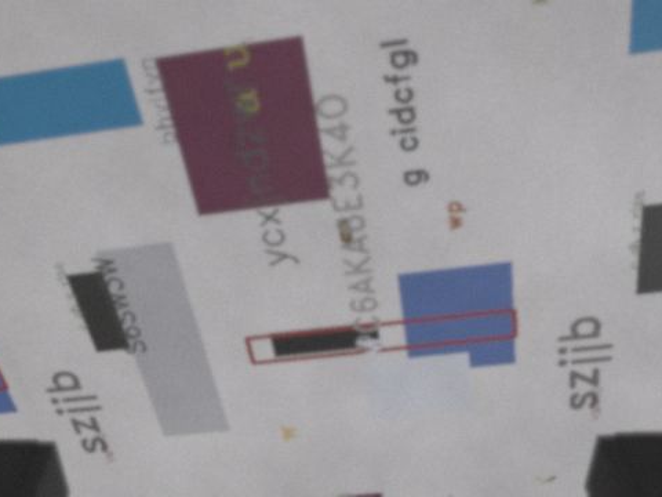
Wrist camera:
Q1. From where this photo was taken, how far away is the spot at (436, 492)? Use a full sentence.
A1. The z-distance from the camera to the spot at (436, 492) is 184 mm.

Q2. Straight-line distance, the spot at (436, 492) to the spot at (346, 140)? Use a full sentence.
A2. From the spot at (436, 492) to the spot at (346, 140) it is 95 mm.

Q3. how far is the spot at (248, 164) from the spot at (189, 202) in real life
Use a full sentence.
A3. The distance of the spot at (189, 202) from the spot at (248, 164) is about 14 mm.

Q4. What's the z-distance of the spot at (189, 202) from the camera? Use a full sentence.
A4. The spot at (189, 202) is at a depth of 143 mm.

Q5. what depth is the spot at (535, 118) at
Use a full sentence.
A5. The depth of the spot at (535, 118) is 133 mm.

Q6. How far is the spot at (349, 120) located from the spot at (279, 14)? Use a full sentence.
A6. The estimated distance from the spot at (279, 14) to the spot at (349, 120) is 22 mm.

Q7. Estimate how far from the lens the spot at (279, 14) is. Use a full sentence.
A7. The spot at (279, 14) appears at a camera distance of 124 mm.

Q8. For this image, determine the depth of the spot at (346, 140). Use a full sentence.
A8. In this image, the depth of the spot at (346, 140) is roughly 136 mm.

